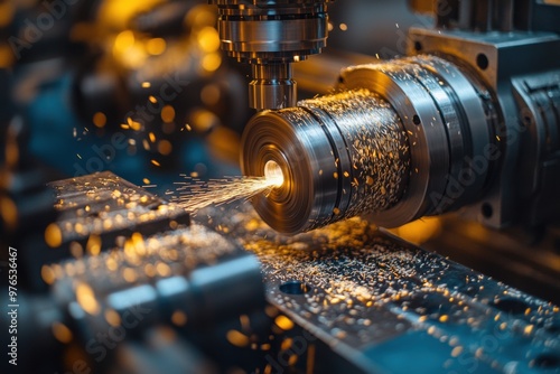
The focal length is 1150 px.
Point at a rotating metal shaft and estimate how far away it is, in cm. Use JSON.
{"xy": [373, 148], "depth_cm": 115.2}
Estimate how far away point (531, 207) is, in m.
1.256
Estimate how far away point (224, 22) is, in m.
1.136
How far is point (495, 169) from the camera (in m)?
1.235
